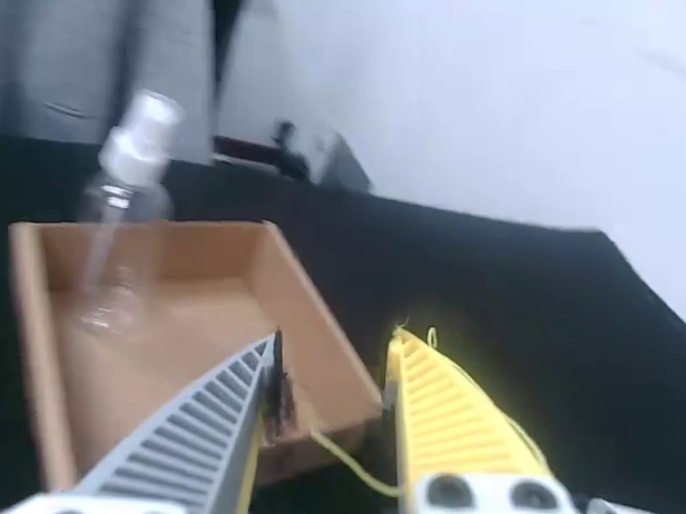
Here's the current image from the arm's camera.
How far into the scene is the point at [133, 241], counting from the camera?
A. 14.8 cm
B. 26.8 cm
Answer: B.
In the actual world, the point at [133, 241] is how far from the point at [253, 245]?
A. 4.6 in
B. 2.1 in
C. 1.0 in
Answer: A.
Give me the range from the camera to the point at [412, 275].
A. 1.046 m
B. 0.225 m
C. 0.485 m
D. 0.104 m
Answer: C.
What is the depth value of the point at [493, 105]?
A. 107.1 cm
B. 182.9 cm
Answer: A.
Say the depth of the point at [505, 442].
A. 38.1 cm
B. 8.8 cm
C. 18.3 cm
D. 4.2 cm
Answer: B.
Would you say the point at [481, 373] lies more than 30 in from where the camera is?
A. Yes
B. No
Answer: B.
